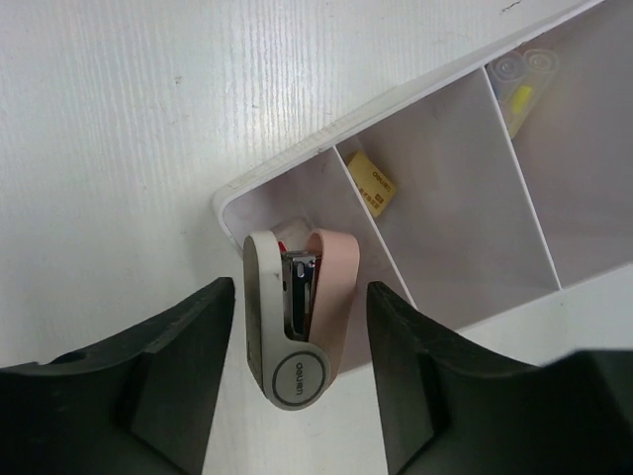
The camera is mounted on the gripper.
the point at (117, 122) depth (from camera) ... 19 centimetres.
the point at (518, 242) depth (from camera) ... 15 centimetres.
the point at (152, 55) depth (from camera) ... 19 centimetres.
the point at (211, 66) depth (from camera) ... 20 centimetres.
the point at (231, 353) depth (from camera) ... 23 centimetres.
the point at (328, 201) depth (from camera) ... 17 centimetres.
